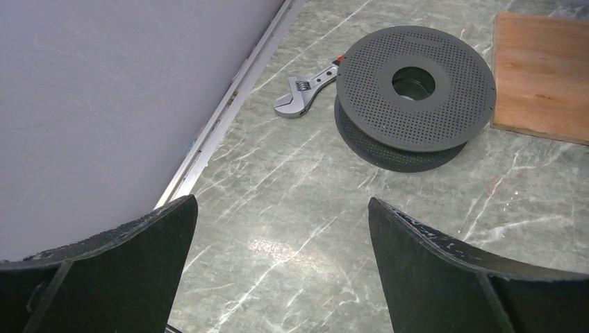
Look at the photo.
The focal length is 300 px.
The lateral offset of the grey spool @ (410, 62) from the gripper fingertips is 0.159 m right.
The remaining forward travel before the fingers are even with the grey spool @ (410, 62) is 0.283 m.
To be level with the wrench, the gripper must still advance 0.277 m.
